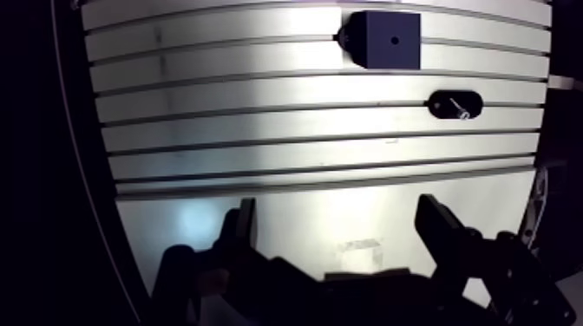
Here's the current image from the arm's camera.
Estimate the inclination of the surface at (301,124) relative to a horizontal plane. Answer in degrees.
~0°
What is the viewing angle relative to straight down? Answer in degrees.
~23°
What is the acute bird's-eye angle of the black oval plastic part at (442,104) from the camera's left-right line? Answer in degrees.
~4°
